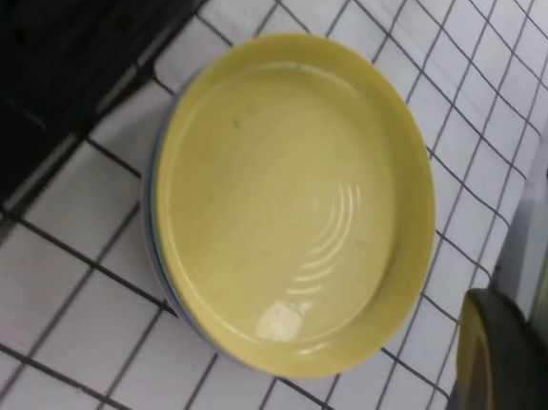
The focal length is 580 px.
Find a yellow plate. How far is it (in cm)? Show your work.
Pixel: (291, 205)
Edges: (290, 33), (290, 377)
Span in the image = 377 - 33 = 344 px
True span ~ 18.9 cm
Depth = focal length * true span / span in the image = 580 * 18.9 / 344 = 31.9 cm
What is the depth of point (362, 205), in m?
0.378
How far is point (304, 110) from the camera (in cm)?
36.0
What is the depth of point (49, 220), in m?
0.281
